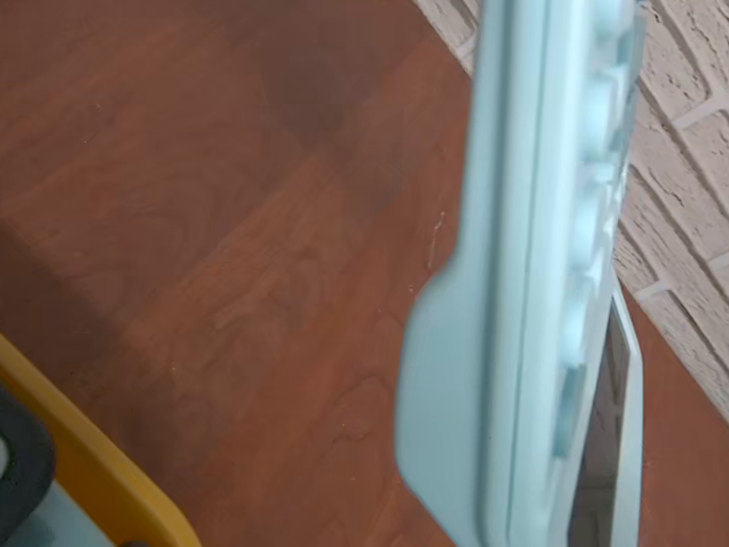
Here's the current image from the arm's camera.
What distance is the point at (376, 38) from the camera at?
Approx. 48.0 cm.
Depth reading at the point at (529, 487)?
Approx. 8.2 cm.
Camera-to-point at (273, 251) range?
Approx. 34.0 cm.
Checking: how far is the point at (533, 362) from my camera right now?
Approx. 7.7 cm.
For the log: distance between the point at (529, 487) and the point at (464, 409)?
Approx. 1.3 cm.
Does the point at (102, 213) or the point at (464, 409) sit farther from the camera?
The point at (102, 213).
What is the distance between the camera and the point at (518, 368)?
Approx. 7.8 cm.
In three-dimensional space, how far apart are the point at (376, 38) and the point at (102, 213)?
Approx. 27.4 cm.
